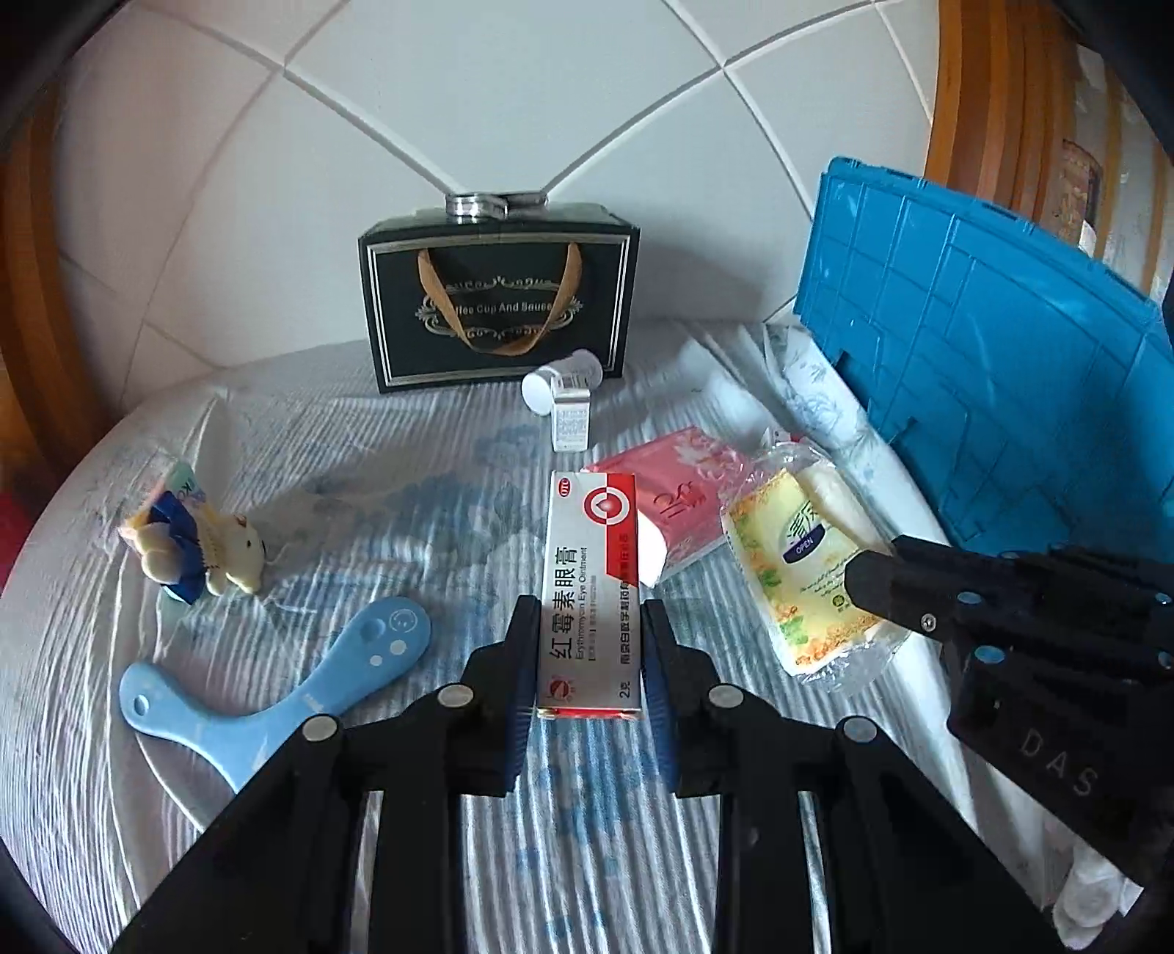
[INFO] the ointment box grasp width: 2.7 cm.
